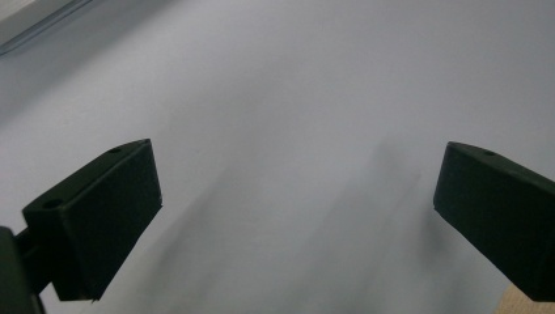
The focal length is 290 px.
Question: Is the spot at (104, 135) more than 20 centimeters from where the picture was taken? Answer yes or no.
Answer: No.

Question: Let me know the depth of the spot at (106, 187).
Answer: The depth is 6.6 centimeters.

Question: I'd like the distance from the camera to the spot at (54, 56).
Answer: Looks like 15.3 centimeters.

